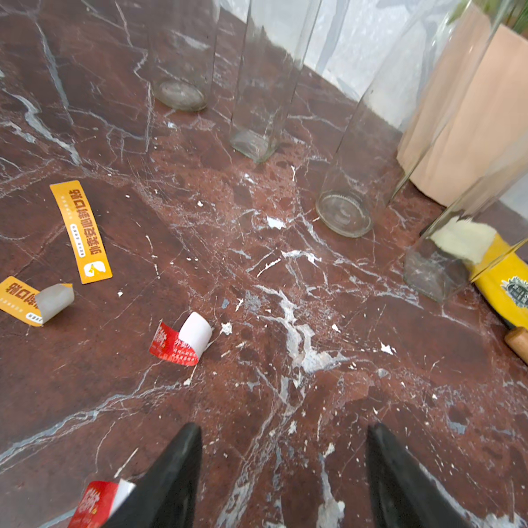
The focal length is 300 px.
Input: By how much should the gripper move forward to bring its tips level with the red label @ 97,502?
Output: 0.9 in
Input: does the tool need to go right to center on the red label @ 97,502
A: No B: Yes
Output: A
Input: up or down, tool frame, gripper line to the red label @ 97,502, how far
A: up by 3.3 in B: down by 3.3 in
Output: B
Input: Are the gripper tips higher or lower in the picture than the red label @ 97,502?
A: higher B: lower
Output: A
